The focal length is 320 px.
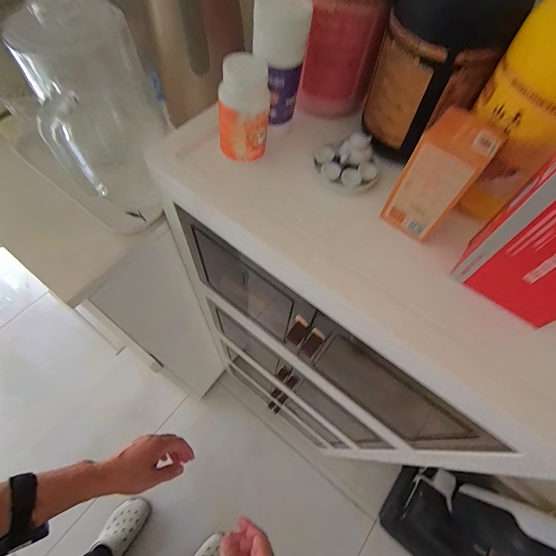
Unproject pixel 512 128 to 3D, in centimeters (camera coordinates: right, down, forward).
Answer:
(18.9, -12.1, 26.1)

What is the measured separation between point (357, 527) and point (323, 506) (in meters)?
0.13

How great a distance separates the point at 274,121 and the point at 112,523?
1.37m

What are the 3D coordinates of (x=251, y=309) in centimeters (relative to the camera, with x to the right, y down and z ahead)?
(-4.3, 5.2, 52.9)

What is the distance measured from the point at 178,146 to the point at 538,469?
0.45 metres

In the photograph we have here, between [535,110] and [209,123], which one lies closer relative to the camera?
[535,110]

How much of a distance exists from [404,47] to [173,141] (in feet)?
0.80

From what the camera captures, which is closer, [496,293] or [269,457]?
[496,293]

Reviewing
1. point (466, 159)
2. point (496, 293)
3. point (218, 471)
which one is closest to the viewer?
point (466, 159)

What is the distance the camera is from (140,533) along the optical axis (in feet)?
3.74

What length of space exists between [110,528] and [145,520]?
0.357ft

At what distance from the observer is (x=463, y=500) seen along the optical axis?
1058mm

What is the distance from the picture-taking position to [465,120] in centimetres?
25.8

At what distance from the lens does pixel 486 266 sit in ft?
0.90

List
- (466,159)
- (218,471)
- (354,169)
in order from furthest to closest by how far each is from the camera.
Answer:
(218,471) → (354,169) → (466,159)

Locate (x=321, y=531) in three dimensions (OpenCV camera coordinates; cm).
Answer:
(16.0, 92.1, 117.4)

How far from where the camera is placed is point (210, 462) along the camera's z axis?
129.4 cm

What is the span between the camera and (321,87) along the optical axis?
14.22 inches

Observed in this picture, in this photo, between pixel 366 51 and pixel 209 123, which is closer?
pixel 366 51

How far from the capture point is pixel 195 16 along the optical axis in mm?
358

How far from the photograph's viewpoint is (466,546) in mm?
1046

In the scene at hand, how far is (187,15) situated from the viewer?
0.36 metres

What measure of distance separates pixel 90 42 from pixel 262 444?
136.0 centimetres
